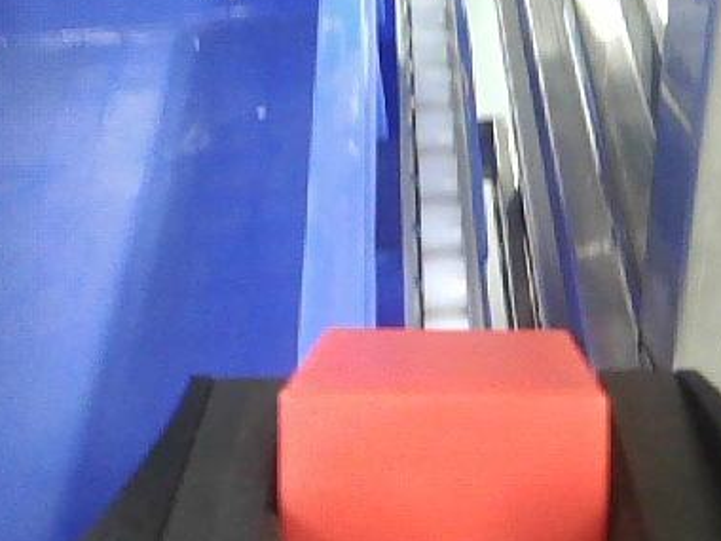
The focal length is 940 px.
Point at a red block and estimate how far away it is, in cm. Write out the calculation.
Location: (444, 492)
Opposite edges: (277, 499), (610, 499)
Span in the image = 610 - 277 = 333 px
True span ~ 3.2 cm
Depth = focal length * true span / span in the image = 940 * 3.2 / 333 = 9.0 cm
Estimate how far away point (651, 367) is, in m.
0.378
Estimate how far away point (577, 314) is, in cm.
42.1
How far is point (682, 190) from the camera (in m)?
0.305
